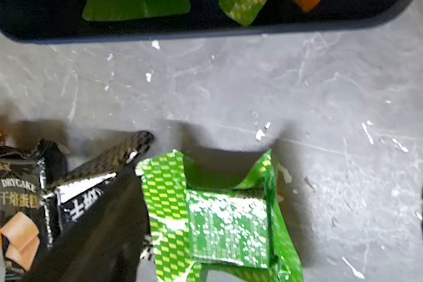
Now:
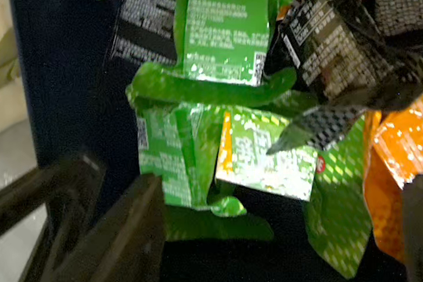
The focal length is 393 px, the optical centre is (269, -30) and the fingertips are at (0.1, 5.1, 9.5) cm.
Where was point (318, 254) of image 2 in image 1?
[227, 14]
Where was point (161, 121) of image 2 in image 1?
out of view
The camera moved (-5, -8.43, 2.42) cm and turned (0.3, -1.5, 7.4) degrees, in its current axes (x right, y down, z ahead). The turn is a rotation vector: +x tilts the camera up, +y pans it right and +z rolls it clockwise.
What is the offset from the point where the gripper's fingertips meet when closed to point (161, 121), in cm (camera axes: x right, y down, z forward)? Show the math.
Same point in image 1: out of view, so can't triangulate
Depth by eye ≈ 17.6 cm
Right of the camera ≈ -4.9 cm
Down from the camera ≈ 6.3 cm
Offset = (right, down, depth) - fingertips = (-4.9, 6.3, 17.6) - (0.1, 5.1, 9.5) = (-5.0, 1.2, 8.1) cm
Between the fingers? no
